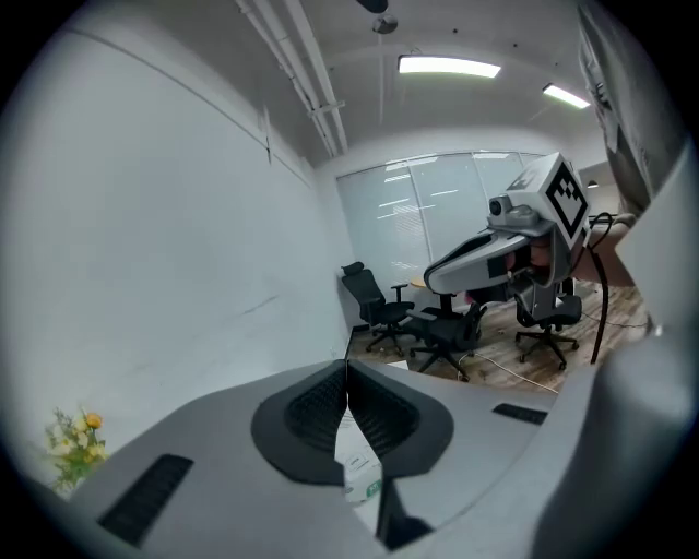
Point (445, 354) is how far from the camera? 113.0 cm or so.
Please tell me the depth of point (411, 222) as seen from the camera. Its depth is about 214.7 cm.
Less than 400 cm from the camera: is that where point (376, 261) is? Yes
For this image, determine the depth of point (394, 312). Point (394, 312) sits about 186.3 cm away.
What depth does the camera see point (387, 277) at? Approximately 229.5 cm.
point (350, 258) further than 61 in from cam Yes
